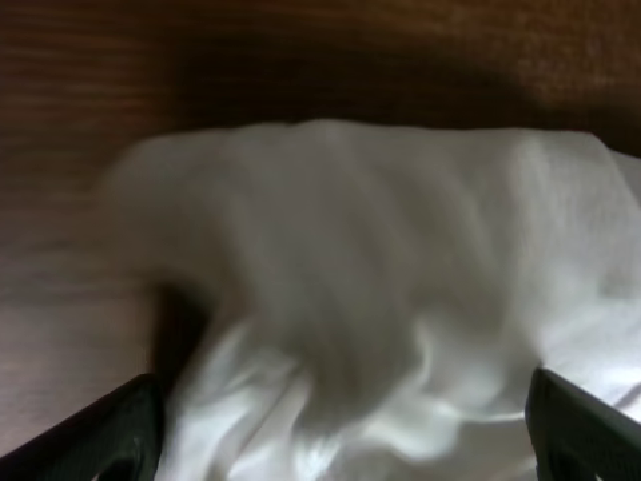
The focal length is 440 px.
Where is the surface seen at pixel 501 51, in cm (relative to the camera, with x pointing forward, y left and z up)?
(9.2, -4.0, 4.1)

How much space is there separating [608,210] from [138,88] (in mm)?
101

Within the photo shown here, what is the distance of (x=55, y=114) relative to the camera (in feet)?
0.276

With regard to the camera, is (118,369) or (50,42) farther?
(118,369)

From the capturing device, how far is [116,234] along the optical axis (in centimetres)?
9.3

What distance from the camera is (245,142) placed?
0.288 ft

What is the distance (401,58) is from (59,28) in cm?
6.4

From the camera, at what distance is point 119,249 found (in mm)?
94

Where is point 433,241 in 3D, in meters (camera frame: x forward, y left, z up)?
(0.089, -0.024, 0.000)

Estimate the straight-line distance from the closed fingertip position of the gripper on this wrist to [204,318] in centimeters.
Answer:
3.5

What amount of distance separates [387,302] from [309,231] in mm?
22

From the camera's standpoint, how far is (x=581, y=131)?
10.0cm

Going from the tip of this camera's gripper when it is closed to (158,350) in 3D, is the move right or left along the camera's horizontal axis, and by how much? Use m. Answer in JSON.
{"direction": "left", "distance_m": 0.043}

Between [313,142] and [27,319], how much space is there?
72mm

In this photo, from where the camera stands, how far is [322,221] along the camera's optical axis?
8.8 cm

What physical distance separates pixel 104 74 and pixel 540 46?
0.296ft

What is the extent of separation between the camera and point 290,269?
0.293ft

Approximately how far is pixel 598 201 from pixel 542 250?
0.056 ft

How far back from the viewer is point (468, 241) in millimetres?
89

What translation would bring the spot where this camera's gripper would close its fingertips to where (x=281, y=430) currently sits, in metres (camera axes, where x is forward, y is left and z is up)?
(0.000, 0.014, -0.008)

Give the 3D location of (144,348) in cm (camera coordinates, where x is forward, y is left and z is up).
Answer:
(10.2, 4.0, -2.5)

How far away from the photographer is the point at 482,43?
0.091 m
